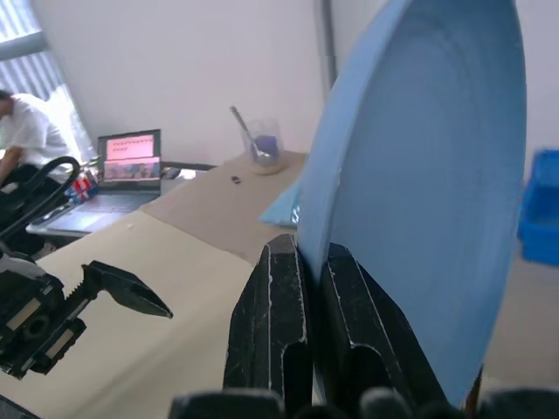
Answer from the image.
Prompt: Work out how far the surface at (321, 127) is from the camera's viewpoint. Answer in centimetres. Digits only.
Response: 8.1

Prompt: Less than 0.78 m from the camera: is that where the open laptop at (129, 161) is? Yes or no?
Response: no

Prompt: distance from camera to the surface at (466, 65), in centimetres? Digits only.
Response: 14.7

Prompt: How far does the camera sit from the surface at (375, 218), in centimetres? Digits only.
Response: 12.5

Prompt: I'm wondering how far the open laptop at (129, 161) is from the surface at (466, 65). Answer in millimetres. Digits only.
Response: 1010

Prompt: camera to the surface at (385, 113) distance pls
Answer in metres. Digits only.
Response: 0.122

